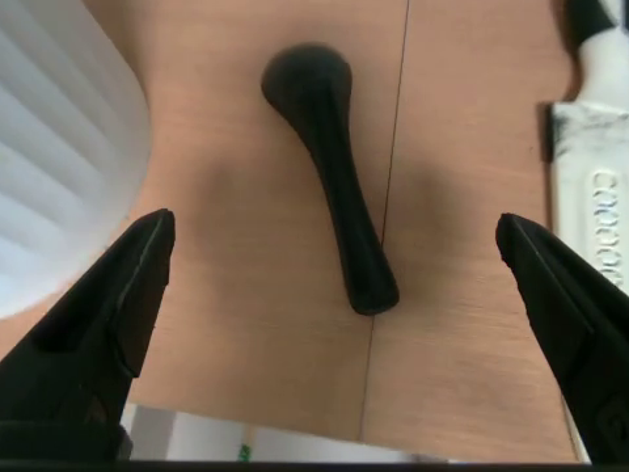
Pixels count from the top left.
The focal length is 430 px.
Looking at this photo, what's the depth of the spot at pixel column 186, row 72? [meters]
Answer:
0.236 meters.
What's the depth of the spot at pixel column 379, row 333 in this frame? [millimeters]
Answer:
183 millimeters.
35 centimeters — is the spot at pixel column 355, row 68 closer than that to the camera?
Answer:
Yes.
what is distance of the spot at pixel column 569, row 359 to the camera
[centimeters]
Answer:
9.2 centimeters.
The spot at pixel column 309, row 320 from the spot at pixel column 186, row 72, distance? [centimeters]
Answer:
15.4 centimeters.
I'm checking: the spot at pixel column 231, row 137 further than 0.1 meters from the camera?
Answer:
Yes.
